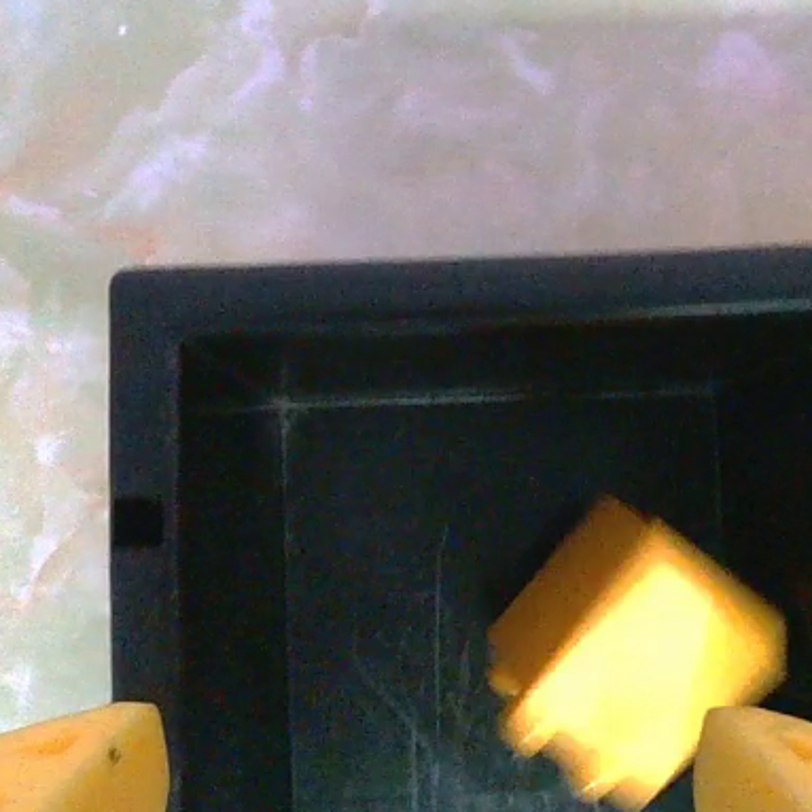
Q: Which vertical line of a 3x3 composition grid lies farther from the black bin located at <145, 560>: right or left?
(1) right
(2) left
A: 1
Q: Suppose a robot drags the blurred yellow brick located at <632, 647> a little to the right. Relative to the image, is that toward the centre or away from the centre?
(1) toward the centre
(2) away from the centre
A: 2
